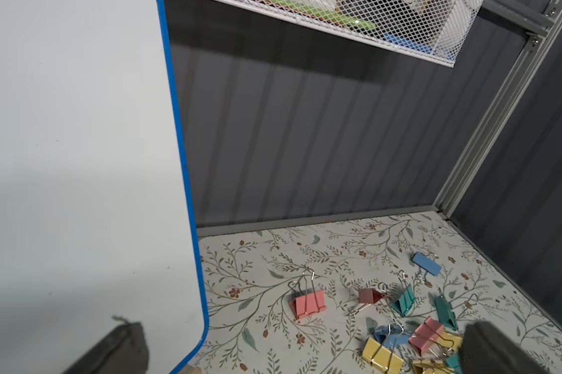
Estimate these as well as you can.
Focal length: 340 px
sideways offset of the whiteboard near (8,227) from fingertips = 156 mm left
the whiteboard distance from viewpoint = 180 mm
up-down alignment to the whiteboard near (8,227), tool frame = 29 mm down
